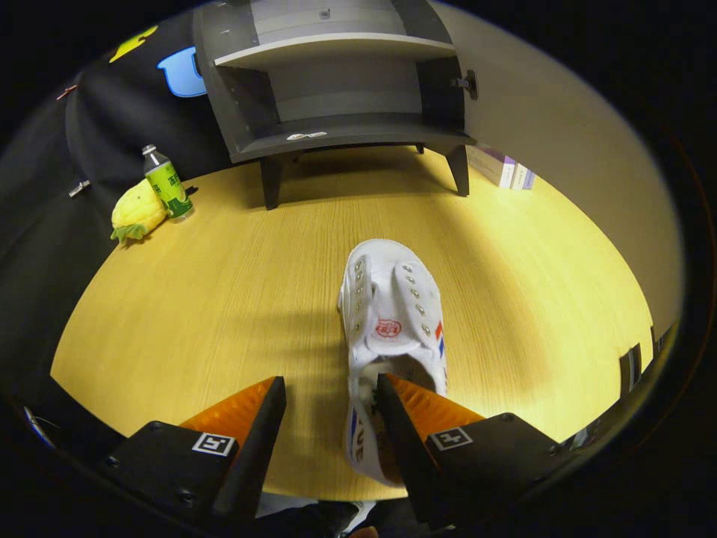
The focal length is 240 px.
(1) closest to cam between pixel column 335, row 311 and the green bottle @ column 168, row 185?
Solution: pixel column 335, row 311
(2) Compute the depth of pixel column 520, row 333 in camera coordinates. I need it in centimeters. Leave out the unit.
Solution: 21.6
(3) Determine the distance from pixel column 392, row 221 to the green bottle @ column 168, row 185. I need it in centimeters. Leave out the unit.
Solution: 44.5
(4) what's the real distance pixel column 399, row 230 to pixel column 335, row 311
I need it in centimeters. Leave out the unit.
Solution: 16.8
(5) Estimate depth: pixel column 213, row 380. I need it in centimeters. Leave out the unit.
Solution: 20.3
